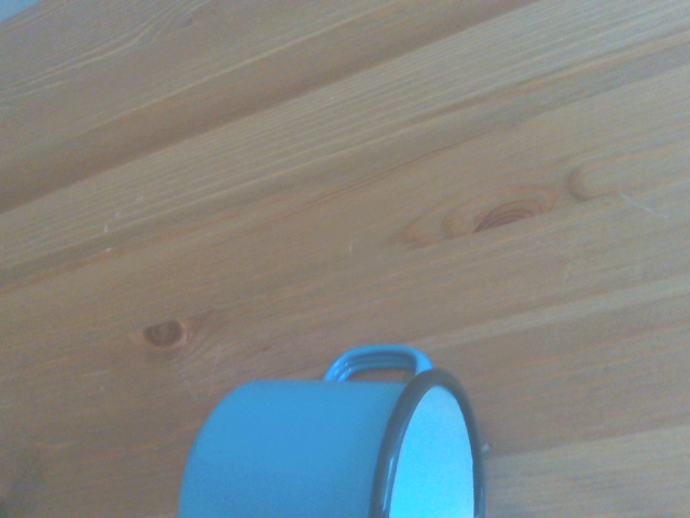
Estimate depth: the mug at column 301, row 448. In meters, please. 0.197 m
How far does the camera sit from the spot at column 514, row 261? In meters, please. 0.274 m
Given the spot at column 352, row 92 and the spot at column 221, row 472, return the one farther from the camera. the spot at column 352, row 92
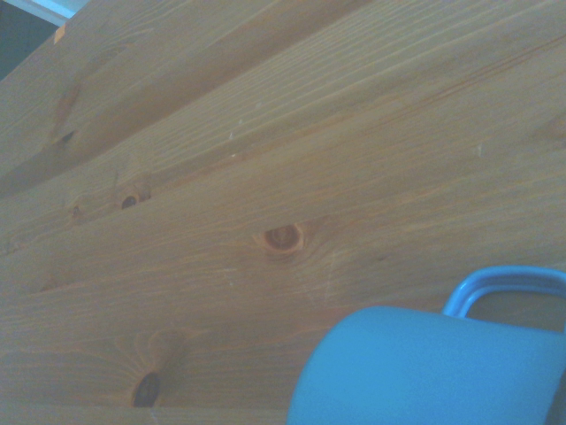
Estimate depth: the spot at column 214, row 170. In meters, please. 0.323 m
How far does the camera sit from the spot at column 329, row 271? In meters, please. 0.253 m
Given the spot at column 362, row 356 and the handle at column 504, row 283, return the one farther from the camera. the handle at column 504, row 283
